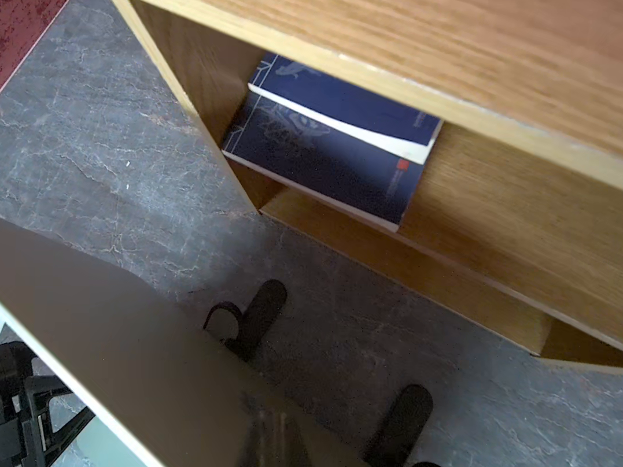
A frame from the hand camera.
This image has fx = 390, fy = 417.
Comparing how far the surface at column 320, row 389 and the surface at column 27, row 169 are from the camera, the nearer is the surface at column 320, row 389.
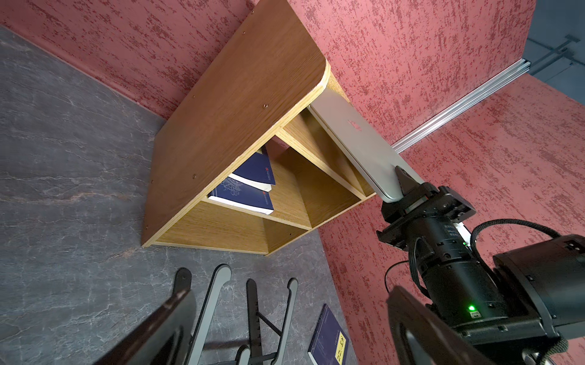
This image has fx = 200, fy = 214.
Comparing how far the surface at column 320, row 333 and the surface at column 179, row 242 are from the camera, the nearer is the surface at column 179, row 242.
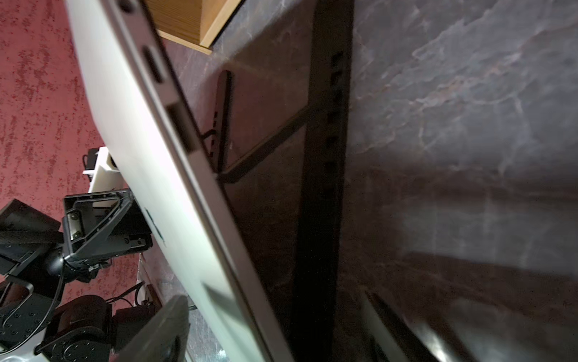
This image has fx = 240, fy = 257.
Comparing how far the surface at column 37, row 94 and the surface at column 279, row 338 are from the camera, the nearer is the surface at column 279, row 338.
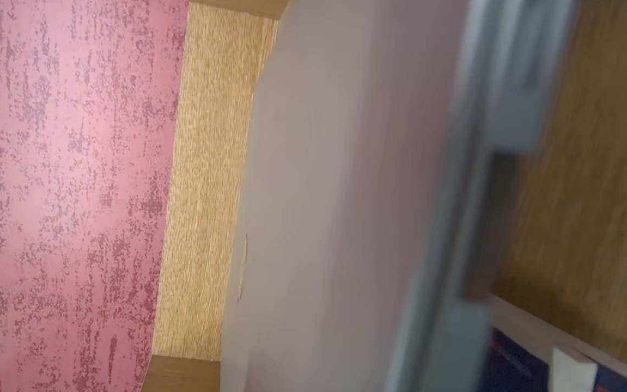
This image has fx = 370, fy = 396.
Comparing how far the surface at column 183, row 215 and the surface at column 12, row 269 are from the camera, the nearer is the surface at column 183, row 215.
